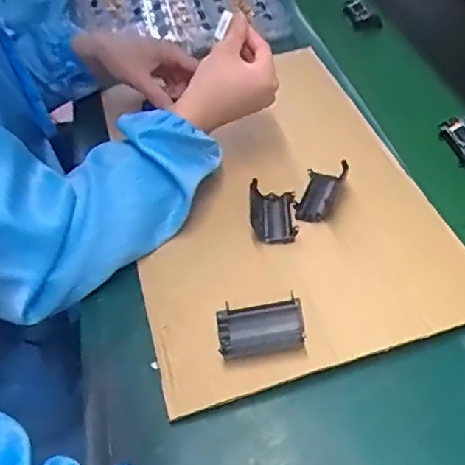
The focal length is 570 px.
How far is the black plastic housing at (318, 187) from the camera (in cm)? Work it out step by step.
Edge pixels: (343, 159), (318, 222)
Actual size ~ 6.9 cm
Apparent size = sqrt((343 - 318)**2 + (222 - 159)**2) = 68 px
Depth = focal length * actual size / apparent size = 570 * 6.9 / 68 = 57.8 cm
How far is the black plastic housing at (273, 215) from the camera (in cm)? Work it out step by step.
Edge pixels: (256, 178), (256, 239)
Actual size ~ 6.1 cm
Apparent size = 239 - 178 = 61 px
Depth = focal length * actual size / apparent size = 570 * 6.1 / 61 = 57.0 cm
